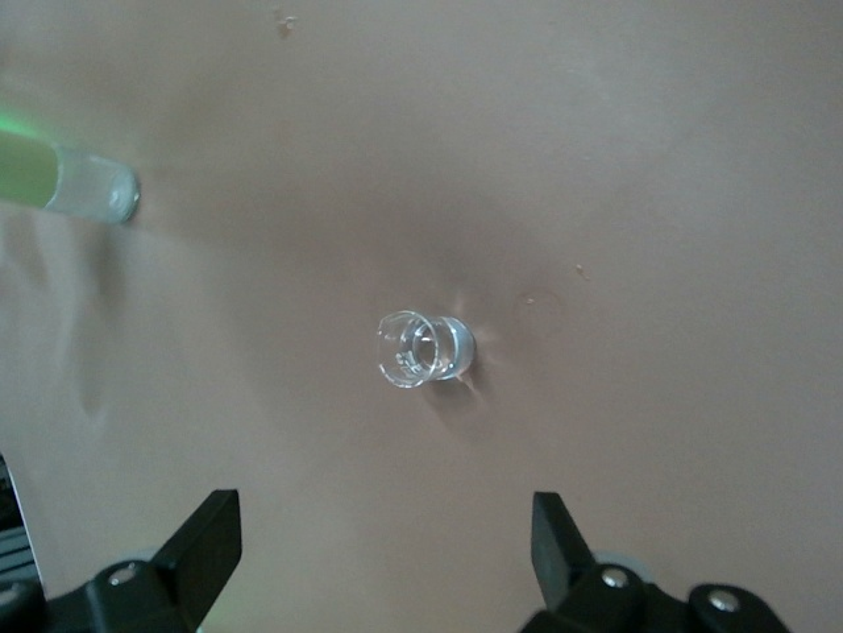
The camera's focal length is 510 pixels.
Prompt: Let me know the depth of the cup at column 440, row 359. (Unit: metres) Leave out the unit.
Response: 0.356

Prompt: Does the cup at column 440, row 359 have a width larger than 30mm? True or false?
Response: True.

